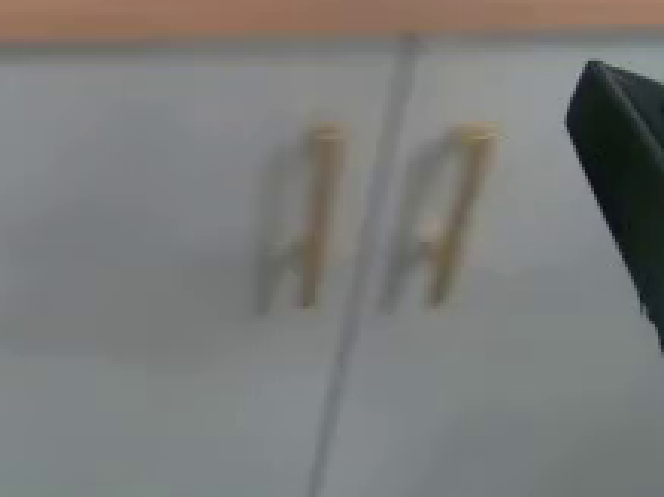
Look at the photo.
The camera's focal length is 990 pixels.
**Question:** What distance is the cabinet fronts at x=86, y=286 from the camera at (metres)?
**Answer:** 0.566 metres

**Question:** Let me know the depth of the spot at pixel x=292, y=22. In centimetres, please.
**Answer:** 42.5 centimetres

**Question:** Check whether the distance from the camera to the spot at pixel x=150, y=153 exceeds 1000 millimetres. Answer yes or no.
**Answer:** No

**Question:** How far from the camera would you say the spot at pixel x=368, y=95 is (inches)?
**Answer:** 18.9 inches

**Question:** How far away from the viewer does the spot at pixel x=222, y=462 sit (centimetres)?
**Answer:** 77.4 centimetres

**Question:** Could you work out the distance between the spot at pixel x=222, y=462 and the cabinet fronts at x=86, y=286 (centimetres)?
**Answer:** 25.8 centimetres

